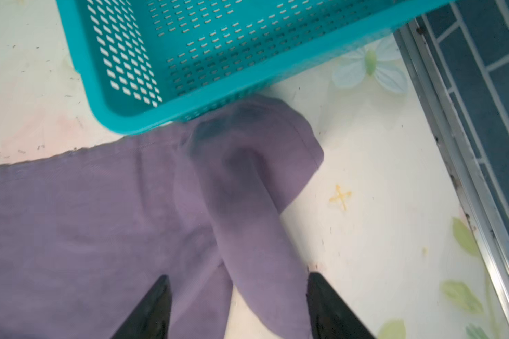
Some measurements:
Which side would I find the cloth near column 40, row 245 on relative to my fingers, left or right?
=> left
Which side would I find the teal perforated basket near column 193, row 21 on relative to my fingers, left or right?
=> left
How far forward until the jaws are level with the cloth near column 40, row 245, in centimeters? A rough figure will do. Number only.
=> 13
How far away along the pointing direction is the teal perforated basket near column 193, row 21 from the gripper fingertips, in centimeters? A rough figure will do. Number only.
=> 28
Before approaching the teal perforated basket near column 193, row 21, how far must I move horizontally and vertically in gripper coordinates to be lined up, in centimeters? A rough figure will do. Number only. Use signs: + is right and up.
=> (-5, 9)
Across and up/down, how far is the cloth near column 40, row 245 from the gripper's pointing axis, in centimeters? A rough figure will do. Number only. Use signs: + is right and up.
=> (-23, -13)
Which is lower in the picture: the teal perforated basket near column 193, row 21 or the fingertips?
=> the fingertips
